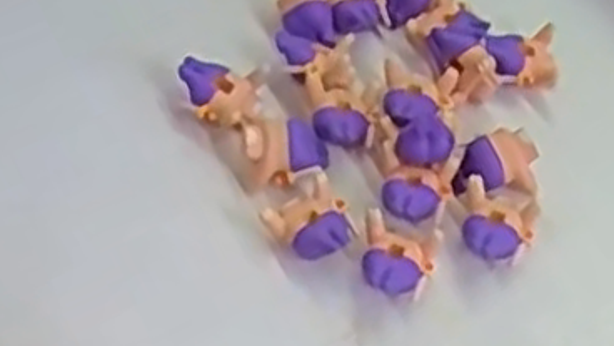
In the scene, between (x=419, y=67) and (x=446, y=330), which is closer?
(x=446, y=330)

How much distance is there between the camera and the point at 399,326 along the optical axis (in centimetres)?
37.2

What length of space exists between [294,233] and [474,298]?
2.54 inches

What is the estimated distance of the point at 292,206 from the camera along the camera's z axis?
391 mm

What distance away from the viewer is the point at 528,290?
1.243 ft

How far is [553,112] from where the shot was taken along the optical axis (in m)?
0.423

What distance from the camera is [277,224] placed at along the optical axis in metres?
0.384

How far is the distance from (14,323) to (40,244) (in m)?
0.030

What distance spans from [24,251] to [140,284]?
0.145ft

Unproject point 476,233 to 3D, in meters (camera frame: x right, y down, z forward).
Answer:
(0.057, 0.020, 0.378)

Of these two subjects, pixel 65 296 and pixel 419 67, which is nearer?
pixel 65 296

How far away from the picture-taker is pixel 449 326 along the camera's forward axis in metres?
0.371

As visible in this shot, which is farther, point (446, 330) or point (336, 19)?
point (336, 19)

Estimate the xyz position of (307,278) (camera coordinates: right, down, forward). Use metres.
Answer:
(0.001, 0.036, 0.386)

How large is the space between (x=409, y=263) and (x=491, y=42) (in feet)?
0.326

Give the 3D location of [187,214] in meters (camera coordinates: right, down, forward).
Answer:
(-0.041, 0.014, 0.399)

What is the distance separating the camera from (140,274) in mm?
384

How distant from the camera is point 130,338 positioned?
0.370m

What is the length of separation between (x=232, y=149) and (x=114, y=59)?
0.061m

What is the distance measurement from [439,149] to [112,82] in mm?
128

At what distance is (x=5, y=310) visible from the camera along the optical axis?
0.382 meters
